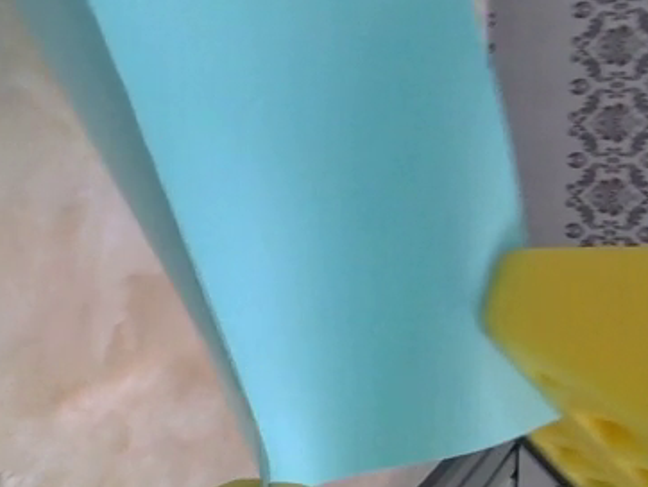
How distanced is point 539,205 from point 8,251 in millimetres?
512

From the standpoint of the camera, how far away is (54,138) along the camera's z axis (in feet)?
0.680

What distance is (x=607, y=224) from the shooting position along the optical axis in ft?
1.984

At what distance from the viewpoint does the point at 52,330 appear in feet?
0.693

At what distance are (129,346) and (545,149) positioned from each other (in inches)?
18.37

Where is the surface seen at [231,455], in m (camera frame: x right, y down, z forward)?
(-0.039, 0.090, 0.295)

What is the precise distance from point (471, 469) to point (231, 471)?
0.328m

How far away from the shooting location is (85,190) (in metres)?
0.219

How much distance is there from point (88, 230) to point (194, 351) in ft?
0.235

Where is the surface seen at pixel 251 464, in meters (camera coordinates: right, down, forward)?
(-0.032, 0.098, 0.307)

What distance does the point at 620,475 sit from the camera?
0.406ft

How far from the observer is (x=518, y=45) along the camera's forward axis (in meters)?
0.607

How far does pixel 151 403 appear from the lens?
0.824ft

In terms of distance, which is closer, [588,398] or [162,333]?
[588,398]

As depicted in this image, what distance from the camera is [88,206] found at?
0.220 m

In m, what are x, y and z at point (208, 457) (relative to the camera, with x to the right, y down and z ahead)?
(-0.047, 0.087, 0.282)

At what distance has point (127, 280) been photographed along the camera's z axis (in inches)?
9.34
